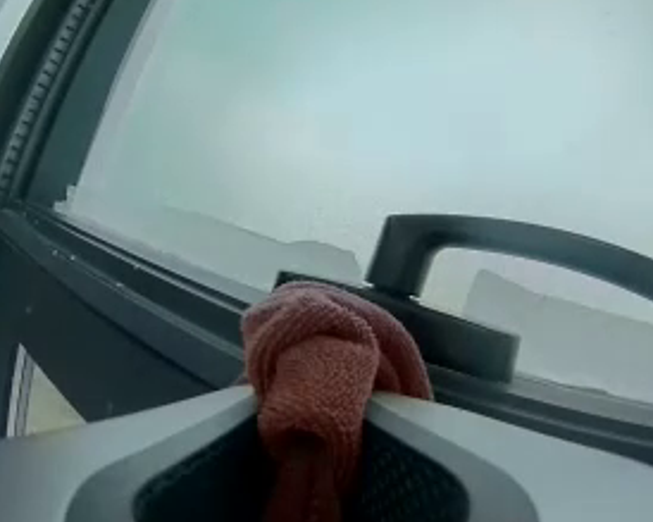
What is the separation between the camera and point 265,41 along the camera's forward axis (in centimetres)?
26.9

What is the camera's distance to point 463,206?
187mm

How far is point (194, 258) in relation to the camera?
0.863 ft

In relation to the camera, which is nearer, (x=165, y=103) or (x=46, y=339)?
(x=46, y=339)

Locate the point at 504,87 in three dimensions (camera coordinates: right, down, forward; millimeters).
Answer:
(106, -100, 185)

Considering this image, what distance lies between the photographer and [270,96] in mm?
256

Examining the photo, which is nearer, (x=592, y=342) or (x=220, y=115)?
(x=592, y=342)

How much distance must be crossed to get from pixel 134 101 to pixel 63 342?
0.266 m

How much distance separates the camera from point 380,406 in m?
0.089

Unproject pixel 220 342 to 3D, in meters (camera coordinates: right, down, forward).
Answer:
(-0.045, 0.035, 0.151)

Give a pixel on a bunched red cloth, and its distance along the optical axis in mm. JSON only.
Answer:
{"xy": [311, 358], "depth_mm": 92}

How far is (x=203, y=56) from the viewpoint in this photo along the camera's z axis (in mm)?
302

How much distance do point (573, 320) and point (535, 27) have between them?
0.175 metres

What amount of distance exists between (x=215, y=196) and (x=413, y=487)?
0.778 feet

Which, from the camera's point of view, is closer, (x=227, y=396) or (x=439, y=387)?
(x=227, y=396)

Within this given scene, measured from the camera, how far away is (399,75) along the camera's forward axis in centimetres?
21.3

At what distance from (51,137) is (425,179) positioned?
38.6 cm

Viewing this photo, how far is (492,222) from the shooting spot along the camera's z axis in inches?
5.66
